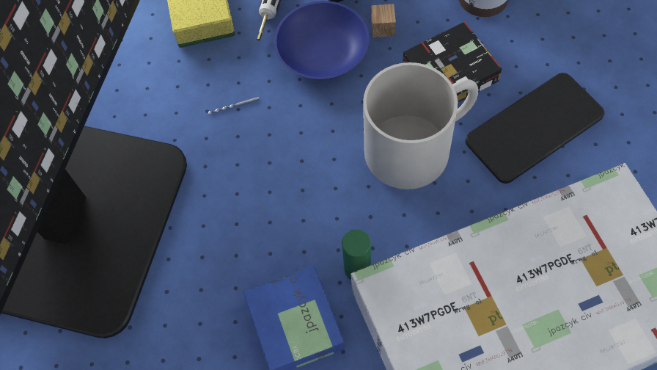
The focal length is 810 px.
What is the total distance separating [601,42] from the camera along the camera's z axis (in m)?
0.923

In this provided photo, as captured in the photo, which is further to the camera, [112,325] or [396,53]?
[396,53]

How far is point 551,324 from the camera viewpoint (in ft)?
2.388

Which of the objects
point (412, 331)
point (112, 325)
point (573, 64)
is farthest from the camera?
point (573, 64)

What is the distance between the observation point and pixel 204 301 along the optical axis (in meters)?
0.811

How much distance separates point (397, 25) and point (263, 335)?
0.402 meters

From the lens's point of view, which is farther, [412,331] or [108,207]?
[108,207]

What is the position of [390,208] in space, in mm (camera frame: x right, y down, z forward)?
(65, 24, 846)

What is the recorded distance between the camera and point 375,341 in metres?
0.774

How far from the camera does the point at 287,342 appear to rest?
29.95 inches

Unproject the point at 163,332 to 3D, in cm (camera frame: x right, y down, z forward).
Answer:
(-16.3, 14.6, 79.9)

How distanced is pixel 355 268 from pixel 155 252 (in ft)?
0.698

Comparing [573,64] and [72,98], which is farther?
[573,64]

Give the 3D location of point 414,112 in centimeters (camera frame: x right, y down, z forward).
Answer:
(9.4, -7.9, 88.2)

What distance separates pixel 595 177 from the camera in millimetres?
789

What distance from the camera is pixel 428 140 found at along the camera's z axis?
76.5 cm

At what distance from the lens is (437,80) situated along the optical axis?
2.648 ft

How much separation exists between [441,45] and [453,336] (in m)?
0.339

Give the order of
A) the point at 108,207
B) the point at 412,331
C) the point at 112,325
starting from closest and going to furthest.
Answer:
the point at 412,331
the point at 112,325
the point at 108,207

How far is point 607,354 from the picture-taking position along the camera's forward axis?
0.713 m

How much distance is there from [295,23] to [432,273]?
0.354m

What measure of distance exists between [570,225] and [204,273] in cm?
36.3

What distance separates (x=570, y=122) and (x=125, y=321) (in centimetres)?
50.6
